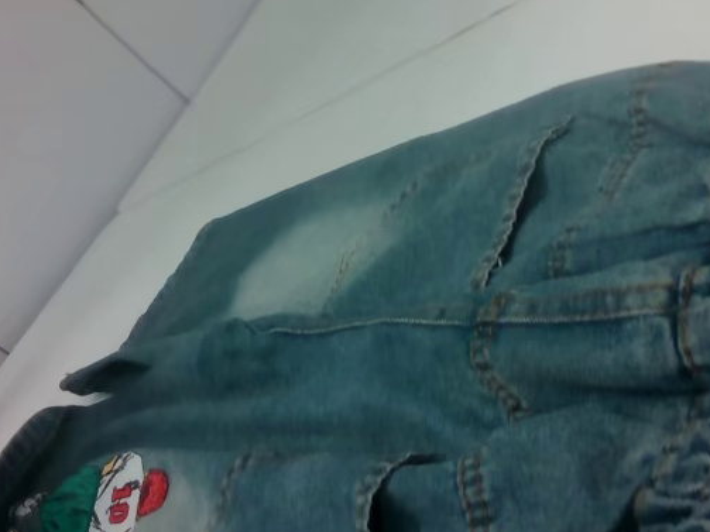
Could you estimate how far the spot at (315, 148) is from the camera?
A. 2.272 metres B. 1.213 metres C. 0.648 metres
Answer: C.
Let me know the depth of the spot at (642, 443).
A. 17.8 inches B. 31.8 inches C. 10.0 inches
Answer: C.
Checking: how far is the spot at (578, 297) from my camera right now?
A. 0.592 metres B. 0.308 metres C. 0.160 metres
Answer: B.
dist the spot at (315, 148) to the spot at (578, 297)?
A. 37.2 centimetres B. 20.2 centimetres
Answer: A.
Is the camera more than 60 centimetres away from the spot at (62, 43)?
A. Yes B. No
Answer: A.
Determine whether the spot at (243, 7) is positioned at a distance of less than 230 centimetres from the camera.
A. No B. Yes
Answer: B.
